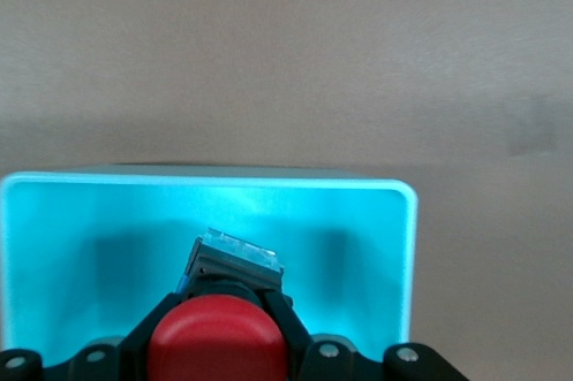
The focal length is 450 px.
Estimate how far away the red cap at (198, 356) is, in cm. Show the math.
Real size ≈ 3.7 cm
Endpoints: (148, 356), (286, 356)
Apparent size = 286 − 148 = 138 px
Depth = focal length × real size / apparent size = 450 × 3.7 / 138 = 12.1 cm
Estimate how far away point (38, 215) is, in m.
0.17
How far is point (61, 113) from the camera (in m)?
0.22
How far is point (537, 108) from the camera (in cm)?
22.1
